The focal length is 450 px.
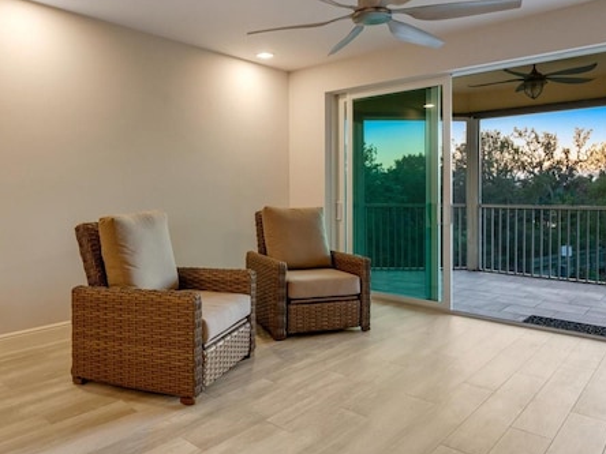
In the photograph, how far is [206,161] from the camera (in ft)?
14.7

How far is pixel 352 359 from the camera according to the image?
127 inches

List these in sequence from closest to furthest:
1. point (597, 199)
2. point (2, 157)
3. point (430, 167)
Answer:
point (2, 157) < point (430, 167) < point (597, 199)

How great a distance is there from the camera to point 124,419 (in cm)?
232

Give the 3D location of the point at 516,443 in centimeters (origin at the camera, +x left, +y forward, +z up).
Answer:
(-97, 221, -99)

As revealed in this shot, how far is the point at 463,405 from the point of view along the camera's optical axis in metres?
2.56

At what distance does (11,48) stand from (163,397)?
2679 millimetres

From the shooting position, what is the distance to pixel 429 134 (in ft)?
14.8

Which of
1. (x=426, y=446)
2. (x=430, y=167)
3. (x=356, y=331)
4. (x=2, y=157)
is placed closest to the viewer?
(x=426, y=446)

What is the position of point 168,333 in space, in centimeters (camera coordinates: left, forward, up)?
(76, 251, -59)

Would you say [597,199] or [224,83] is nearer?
[224,83]

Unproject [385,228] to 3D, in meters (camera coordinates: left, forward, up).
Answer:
(-0.87, 4.91, 0.00)

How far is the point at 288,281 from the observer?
3.62 m

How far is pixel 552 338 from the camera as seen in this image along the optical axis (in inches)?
149

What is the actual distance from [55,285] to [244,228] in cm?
203

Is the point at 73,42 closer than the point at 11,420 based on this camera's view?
No

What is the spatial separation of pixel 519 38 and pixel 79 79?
3.69m

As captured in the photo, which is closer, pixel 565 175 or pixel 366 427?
pixel 366 427

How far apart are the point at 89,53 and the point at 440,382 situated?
3.57m

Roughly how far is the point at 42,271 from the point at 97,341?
112cm

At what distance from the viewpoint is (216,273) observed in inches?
125

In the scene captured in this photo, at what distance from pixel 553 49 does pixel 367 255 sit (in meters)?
2.58

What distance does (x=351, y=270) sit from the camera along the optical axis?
12.8ft
